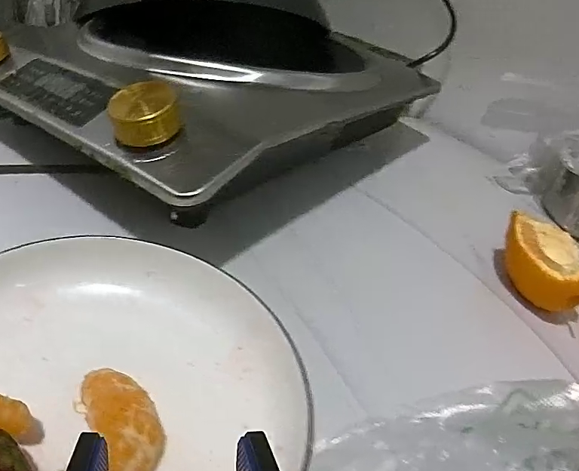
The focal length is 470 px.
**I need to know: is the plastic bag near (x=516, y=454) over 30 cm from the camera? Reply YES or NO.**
NO

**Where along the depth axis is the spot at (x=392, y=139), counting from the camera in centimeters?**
52.3 cm

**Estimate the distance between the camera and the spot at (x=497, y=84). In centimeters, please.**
55.0 cm

